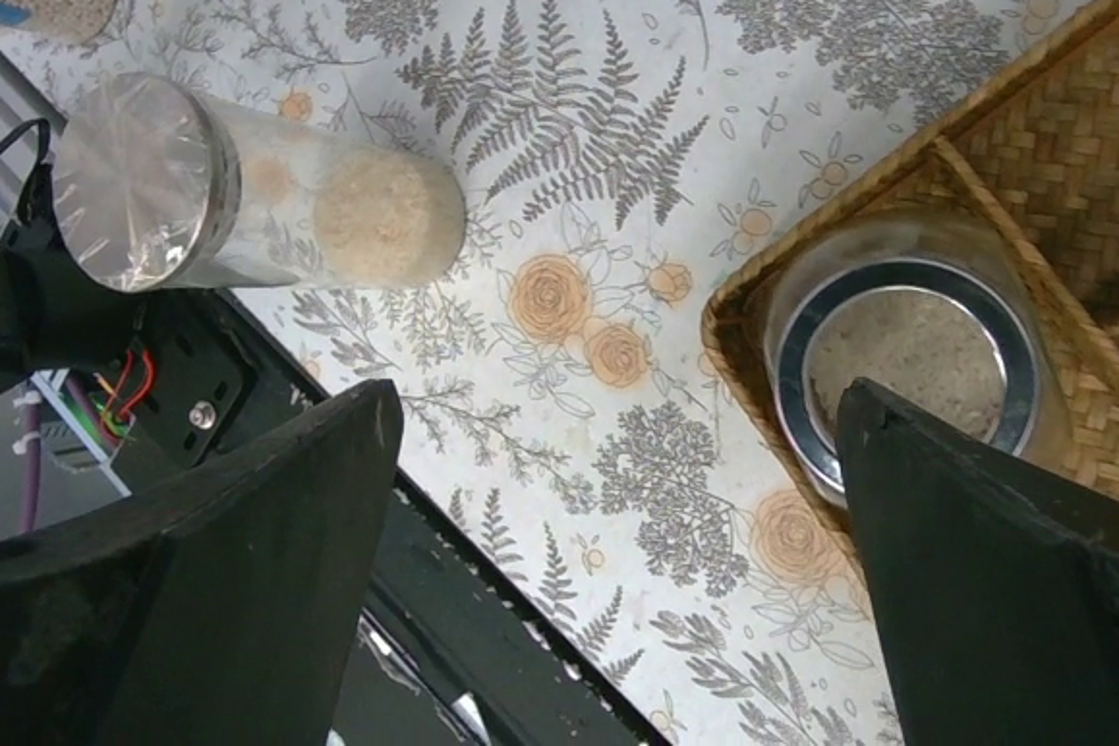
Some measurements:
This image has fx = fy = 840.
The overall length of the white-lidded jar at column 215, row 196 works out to 16.0 cm.
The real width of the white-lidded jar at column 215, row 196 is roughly 6.0 cm.
